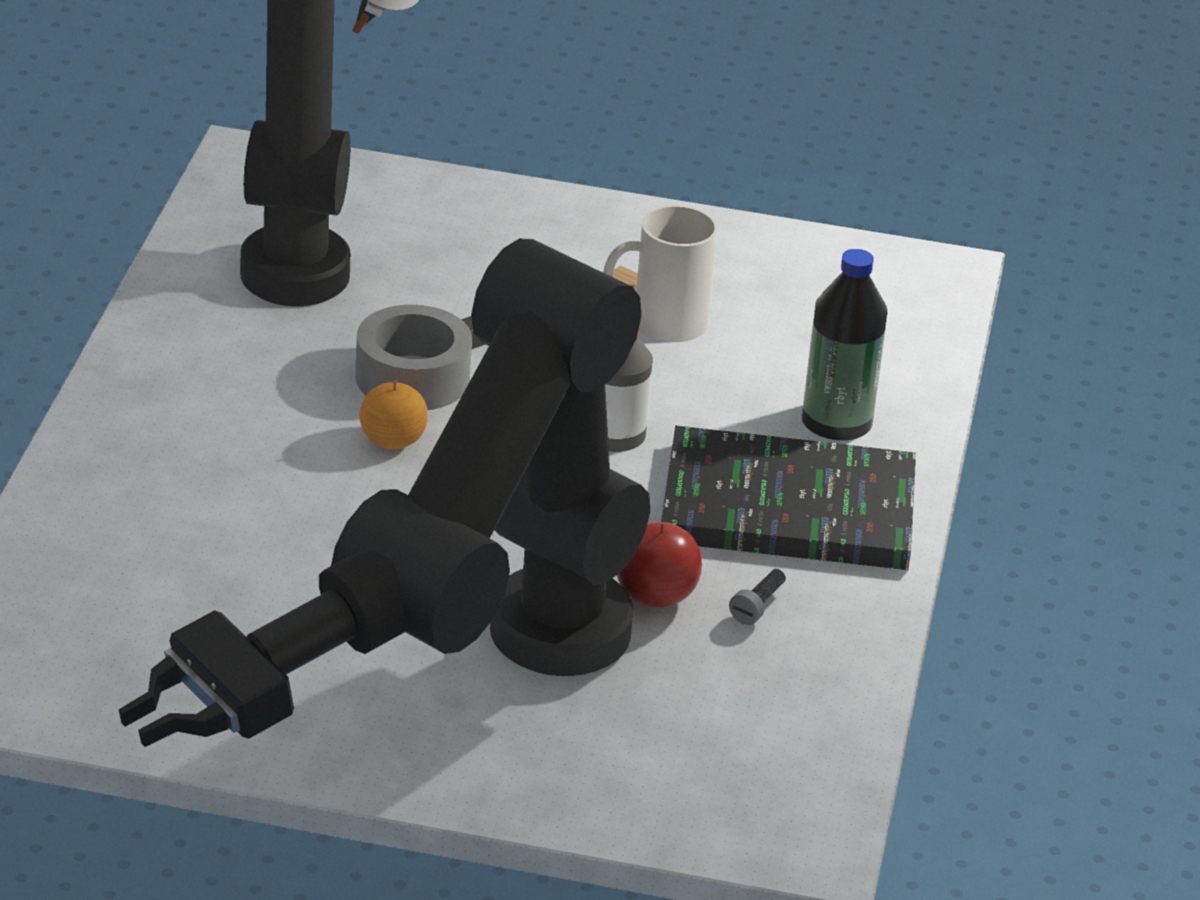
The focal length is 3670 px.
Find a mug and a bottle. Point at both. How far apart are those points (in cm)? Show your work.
Mug: pixel (673, 271), depth: about 352.3 cm
Bottle: pixel (845, 352), depth: about 339.7 cm
Offset across the image: about 17.7 cm
Depth offset = 352.3 - 339.7 = 12.6 cm
Total distance = sqrt(offset across the image^2 + depth offset^2) = sqrt(17.7^2 + 12.6^2) = 21.7 cm
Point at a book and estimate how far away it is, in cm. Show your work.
Location: (792, 497)
Edge pixels: (667, 483), (912, 511)
Span in pixels = sqrt((912 - 667)^2 + (511 - 483)^2) = 247 px
Actual span: about 22.5 cm
Distance from the camera = focal length * actual span / span in pixels = 3670 * 22.5 / 247 = 334.3 cm
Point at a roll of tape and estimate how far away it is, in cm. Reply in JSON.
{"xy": [415, 339], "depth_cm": 351.1}
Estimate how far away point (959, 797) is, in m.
4.08
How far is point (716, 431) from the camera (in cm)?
341.7
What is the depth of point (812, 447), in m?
3.41
